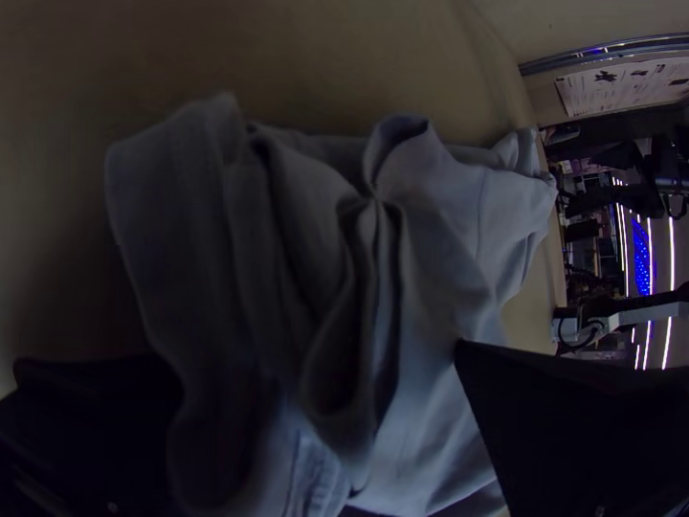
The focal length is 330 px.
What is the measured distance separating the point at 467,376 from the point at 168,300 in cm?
8.8

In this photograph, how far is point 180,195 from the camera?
0.267 ft

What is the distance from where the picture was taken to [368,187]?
118 millimetres

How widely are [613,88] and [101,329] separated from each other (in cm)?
175.7

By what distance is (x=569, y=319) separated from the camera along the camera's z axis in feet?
1.883

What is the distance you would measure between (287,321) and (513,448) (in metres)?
0.069

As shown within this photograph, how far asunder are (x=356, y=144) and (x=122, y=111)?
89mm

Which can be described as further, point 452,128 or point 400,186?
point 452,128

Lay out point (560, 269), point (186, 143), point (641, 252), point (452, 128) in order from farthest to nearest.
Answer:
1. point (641, 252)
2. point (560, 269)
3. point (452, 128)
4. point (186, 143)

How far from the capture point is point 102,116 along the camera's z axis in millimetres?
78

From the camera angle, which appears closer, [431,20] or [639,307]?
[431,20]

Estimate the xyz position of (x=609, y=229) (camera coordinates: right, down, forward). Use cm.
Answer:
(392.8, -45.4, 375.6)

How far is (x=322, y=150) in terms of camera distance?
116mm

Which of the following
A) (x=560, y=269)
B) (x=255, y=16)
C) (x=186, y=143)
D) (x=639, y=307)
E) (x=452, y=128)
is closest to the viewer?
(x=186, y=143)

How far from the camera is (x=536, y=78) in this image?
920 mm

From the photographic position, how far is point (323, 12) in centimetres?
15.8

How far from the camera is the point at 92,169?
0.077 m

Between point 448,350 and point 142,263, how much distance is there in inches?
3.85

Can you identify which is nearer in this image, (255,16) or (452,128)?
(255,16)

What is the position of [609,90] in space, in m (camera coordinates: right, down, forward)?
(1.206, -0.788, 1.003)

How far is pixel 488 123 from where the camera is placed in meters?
0.359

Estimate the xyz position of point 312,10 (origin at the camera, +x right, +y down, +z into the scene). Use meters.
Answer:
(-0.020, -0.144, 0.151)

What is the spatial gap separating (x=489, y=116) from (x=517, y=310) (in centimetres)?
25.2
